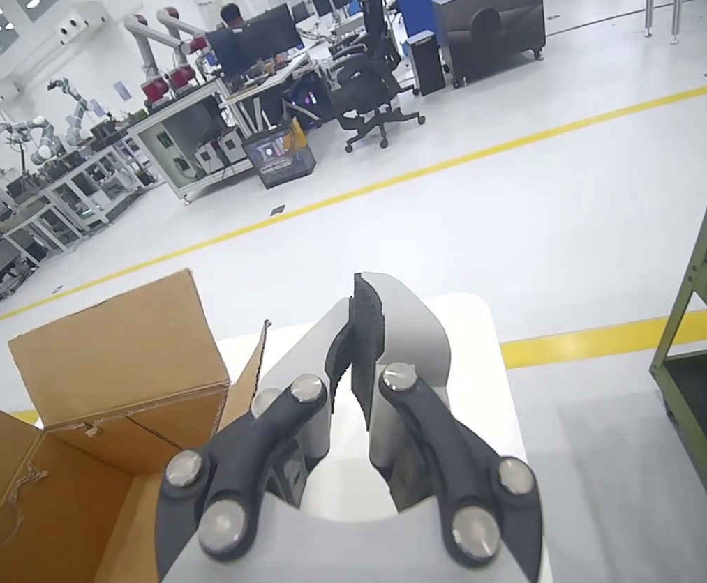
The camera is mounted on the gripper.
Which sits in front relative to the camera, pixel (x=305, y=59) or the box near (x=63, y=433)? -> The box near (x=63, y=433), it seems.
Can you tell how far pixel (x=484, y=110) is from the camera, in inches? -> It's roughly 98.3 in from the lens.
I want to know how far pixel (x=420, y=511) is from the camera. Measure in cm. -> Estimated at 6.0 cm.
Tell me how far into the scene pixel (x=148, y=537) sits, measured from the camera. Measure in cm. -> It's roughly 41.2 cm from the lens.
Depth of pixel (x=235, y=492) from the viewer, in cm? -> 6.1 cm.
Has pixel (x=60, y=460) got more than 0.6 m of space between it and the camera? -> no
